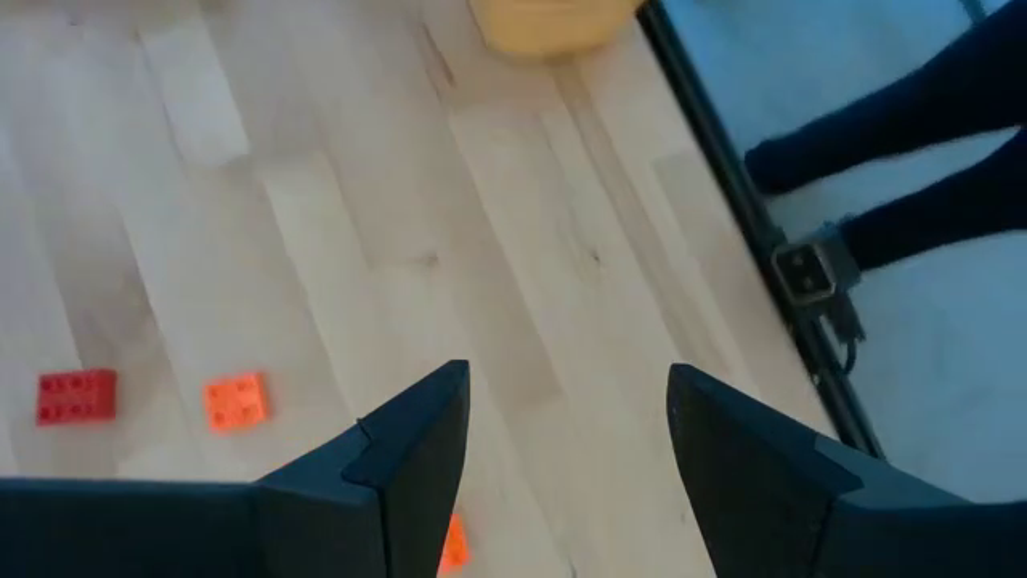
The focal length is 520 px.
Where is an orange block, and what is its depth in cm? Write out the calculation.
Position in the image: (233, 394)
Edges: (205, 408), (265, 396)
Span in the image = √((265 - 205)² + (408 - 396)²) = 61 px
True span ≈ 3.6 cm
Depth = focal length · true span / span in the image = 520 · 3.6 / 61 = 30.7 cm
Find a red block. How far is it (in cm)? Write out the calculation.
Position in the image: (76, 392)
Edges: (74, 371), (78, 420)
Span in the image = √((78 - 74)² + (420 - 371)²) = 49 px
True span ≈ 3.0 cm
Depth = focal length · true span / span in the image = 520 · 3.0 / 49 = 31.8 cm
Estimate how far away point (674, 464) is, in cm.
37.9
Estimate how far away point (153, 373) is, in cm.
33.4
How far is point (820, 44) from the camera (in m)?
1.490
